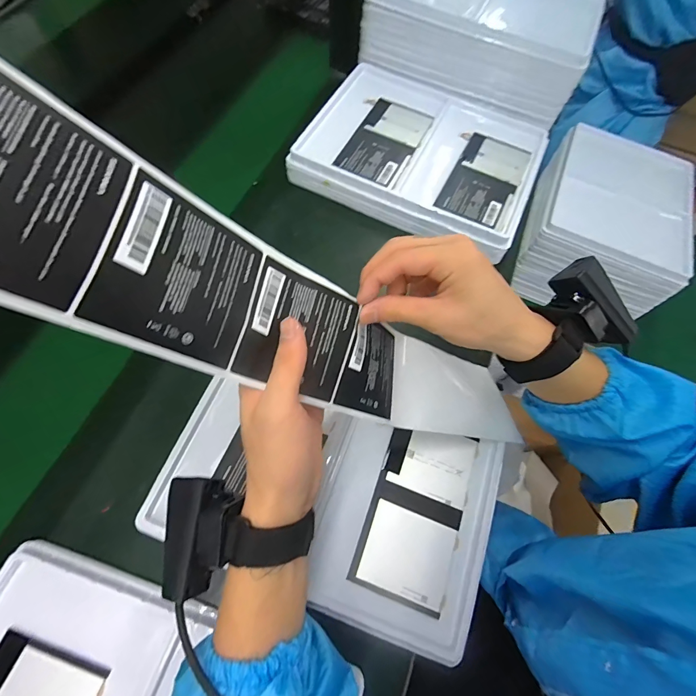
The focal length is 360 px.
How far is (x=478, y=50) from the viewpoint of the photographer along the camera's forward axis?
526mm

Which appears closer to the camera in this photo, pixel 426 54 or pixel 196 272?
pixel 196 272

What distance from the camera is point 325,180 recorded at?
509 mm

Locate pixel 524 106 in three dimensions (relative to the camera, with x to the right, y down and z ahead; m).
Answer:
(0.266, -0.365, 0.547)

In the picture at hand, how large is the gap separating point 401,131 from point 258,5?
48.8 centimetres

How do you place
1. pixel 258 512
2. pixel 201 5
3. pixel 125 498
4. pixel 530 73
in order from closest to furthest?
pixel 258 512 → pixel 125 498 → pixel 530 73 → pixel 201 5

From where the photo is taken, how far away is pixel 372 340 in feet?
0.986

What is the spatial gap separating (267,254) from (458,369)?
0.250m

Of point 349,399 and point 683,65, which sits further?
point 683,65

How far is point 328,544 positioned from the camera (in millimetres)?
350

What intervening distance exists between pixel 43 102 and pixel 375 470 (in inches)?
14.48

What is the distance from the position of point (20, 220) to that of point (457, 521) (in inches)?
15.58

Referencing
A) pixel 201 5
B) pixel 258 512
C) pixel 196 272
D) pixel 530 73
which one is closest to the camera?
pixel 196 272

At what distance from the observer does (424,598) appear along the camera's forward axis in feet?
1.112

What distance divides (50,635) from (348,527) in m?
0.260

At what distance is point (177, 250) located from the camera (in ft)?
0.614

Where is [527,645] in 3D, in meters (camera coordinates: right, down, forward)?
(0.136, 0.226, 0.275)

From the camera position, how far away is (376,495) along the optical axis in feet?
1.225

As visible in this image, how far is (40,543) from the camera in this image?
1.083 ft

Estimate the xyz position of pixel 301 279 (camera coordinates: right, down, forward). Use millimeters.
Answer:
(-33, -48, 254)

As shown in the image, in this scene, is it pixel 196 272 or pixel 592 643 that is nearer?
pixel 196 272

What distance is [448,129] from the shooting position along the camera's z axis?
54.1 cm

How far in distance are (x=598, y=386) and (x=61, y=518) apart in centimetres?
49.5
